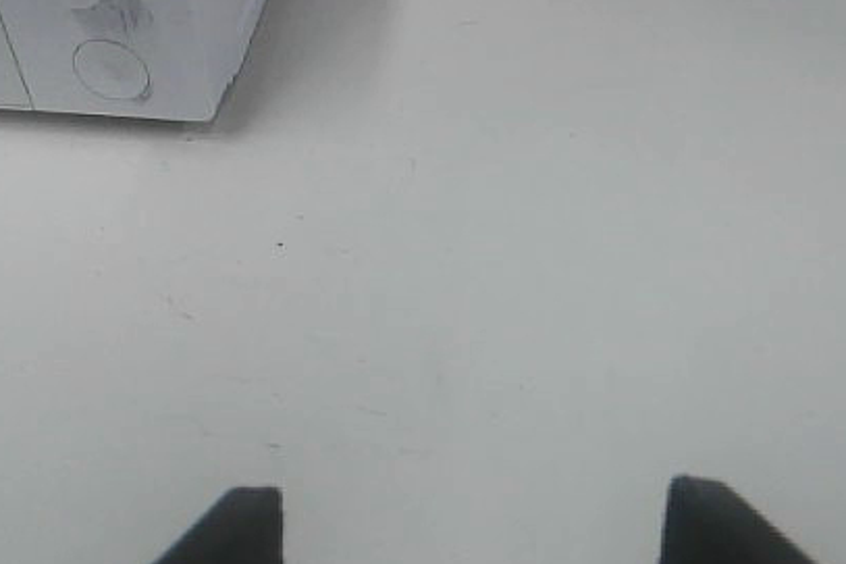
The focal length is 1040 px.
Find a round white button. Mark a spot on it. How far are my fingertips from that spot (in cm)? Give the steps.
Where the fingertips would meet: pixel (472, 558), depth ≈ 12.0 cm
Round white button: pixel (111, 71), depth ≈ 50.5 cm
Ahead = object depth - fingertip depth = 50.5 - 12.0 = 38.5 cm
Right of the fingertips ≈ -17.4 cm
Down from the fingertips ≈ -13.6 cm
Straight-line distance = sqrt(ahead^2 + right^2 + down^2) = sqrt(38.5^2 + (-17.4)^2 + (-13.6)^2) = 44.4 cm
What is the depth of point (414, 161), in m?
0.539
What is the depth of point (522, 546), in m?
0.397
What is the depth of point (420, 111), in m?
0.565
